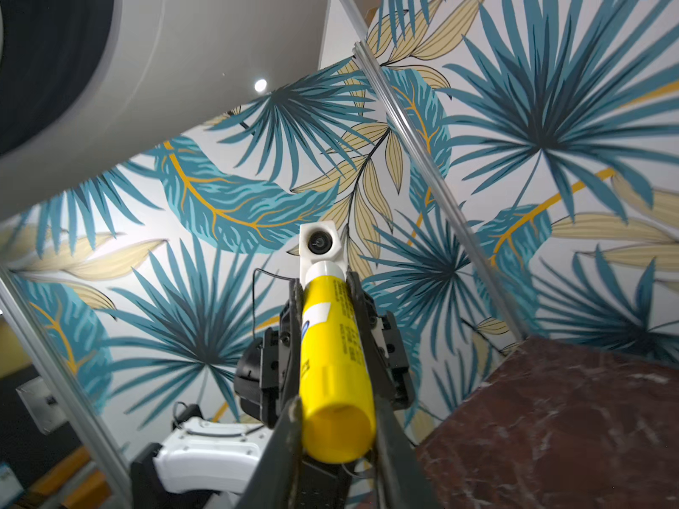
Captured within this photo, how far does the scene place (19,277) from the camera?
1.956 ft

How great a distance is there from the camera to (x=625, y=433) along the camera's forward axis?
505 millimetres

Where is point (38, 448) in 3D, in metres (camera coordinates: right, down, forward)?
(-0.669, 0.404, 0.632)

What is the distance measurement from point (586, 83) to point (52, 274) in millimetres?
1075

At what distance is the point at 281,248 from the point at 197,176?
0.26 metres

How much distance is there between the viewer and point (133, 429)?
2.090ft

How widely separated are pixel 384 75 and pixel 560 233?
0.59 m

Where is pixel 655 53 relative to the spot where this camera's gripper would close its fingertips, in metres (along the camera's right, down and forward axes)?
(0.429, -0.303, 0.294)

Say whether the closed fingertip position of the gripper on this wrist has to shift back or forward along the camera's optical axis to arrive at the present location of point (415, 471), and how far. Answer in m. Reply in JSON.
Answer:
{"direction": "back", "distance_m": 0.030}

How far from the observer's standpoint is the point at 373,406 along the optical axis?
88 millimetres

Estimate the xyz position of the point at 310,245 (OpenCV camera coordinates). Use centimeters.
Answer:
(-2.5, -0.7, 23.9)

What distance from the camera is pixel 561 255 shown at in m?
0.66

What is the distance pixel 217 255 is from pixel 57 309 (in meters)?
0.34

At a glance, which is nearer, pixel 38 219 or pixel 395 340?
pixel 395 340

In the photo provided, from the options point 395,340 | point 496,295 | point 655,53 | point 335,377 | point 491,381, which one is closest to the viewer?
point 335,377

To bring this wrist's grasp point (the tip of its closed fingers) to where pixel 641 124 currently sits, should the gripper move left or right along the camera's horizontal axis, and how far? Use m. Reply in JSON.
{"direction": "right", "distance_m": 0.458}

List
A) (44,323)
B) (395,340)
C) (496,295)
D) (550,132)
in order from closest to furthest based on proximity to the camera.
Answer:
(395,340) → (550,132) → (44,323) → (496,295)

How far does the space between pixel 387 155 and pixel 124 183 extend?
669 mm

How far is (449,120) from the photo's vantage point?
28.14 inches

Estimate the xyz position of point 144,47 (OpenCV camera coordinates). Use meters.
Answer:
(-1.132, -1.122, 1.628)

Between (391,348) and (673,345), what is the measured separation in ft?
2.32

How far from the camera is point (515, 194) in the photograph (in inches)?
26.49

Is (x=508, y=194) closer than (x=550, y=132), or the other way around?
(x=550, y=132)

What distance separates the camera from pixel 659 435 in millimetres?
475

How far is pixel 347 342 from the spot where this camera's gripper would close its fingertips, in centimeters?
2.2

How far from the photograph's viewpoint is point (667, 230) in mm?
476
